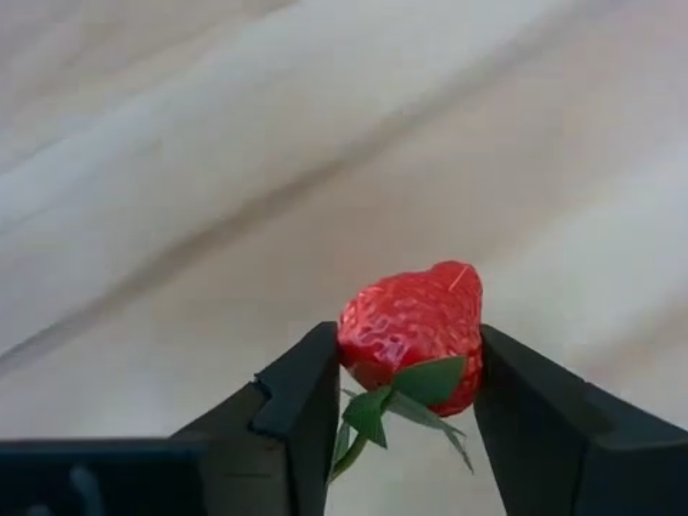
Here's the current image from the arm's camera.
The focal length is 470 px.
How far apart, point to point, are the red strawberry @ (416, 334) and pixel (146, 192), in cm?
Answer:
8.0
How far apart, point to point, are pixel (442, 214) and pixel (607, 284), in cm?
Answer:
5.6
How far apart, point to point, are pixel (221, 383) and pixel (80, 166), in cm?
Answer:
6.9
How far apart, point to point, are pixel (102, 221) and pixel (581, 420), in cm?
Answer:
11.7
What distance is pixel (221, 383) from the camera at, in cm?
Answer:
13.4
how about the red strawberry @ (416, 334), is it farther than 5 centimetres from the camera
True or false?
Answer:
True.
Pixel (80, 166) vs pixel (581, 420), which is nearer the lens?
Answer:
pixel (581, 420)
